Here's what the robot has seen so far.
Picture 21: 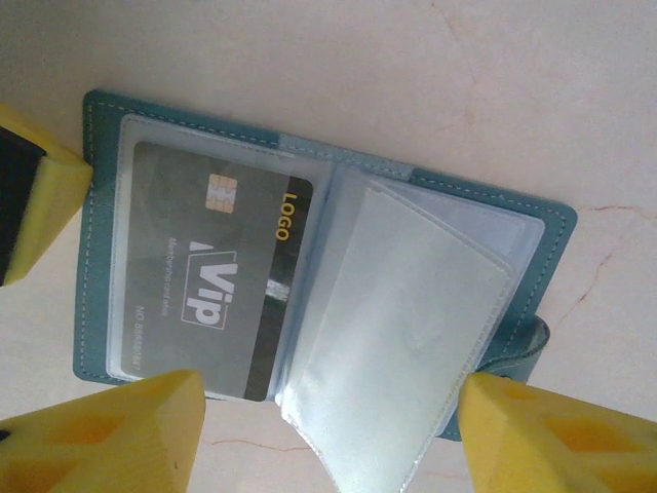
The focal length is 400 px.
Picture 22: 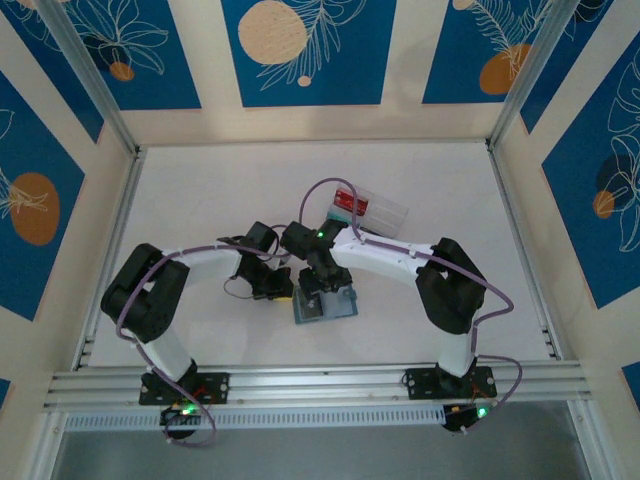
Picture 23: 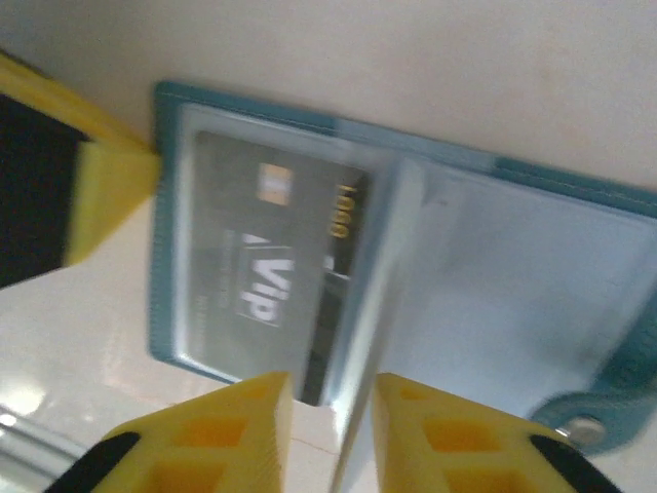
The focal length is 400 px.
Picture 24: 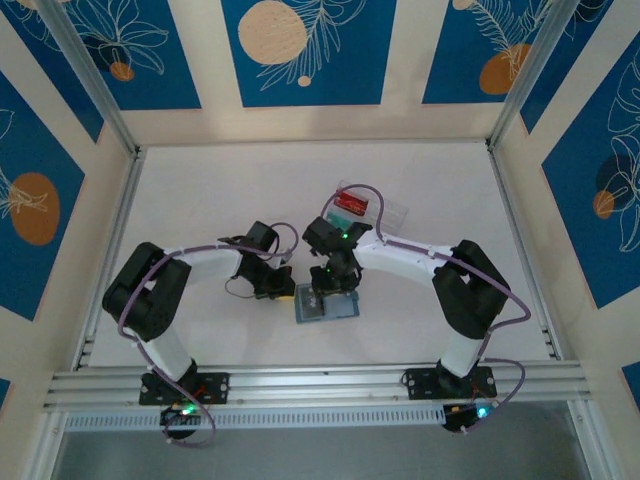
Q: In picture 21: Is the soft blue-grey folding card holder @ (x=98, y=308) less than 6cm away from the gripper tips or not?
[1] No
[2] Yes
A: [1] No
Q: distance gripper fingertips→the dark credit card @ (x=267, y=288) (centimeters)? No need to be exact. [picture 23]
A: 6cm
